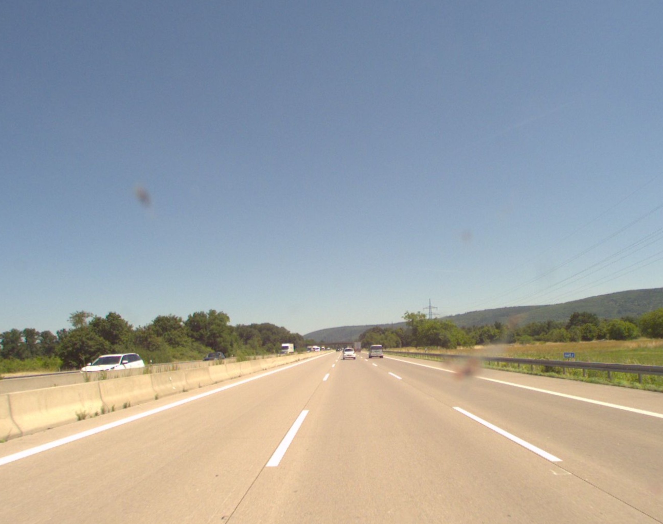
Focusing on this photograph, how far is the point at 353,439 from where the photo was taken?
7.87m

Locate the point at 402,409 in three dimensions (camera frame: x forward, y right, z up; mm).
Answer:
(11807, 1761, -3560)

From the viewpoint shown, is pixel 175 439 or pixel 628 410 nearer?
pixel 175 439

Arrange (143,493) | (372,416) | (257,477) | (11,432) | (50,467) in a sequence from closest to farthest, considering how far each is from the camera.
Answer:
(143,493), (257,477), (50,467), (11,432), (372,416)

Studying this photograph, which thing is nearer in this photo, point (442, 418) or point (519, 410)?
point (442, 418)

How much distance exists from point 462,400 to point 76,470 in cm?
1004

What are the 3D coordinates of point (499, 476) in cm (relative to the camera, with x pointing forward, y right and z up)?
(539, 195, -243)

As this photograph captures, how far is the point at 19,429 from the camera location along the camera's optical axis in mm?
9210

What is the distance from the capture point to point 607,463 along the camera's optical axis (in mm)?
5858

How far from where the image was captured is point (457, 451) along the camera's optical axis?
6.79 metres

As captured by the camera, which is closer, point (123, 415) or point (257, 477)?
point (257, 477)

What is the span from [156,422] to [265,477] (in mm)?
5822

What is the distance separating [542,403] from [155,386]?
1201cm

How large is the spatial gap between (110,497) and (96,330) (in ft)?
242

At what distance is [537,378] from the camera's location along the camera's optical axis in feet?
70.5

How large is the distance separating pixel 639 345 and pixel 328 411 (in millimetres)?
79087

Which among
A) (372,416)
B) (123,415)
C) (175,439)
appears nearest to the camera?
(175,439)

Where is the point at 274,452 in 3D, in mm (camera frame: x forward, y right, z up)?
(7012, -829, -2756)

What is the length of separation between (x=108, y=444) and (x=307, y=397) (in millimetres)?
7448

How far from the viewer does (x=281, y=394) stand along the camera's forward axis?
16442 millimetres

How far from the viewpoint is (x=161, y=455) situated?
7032mm

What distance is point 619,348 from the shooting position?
6922 centimetres

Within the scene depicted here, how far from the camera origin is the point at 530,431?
27.2 ft
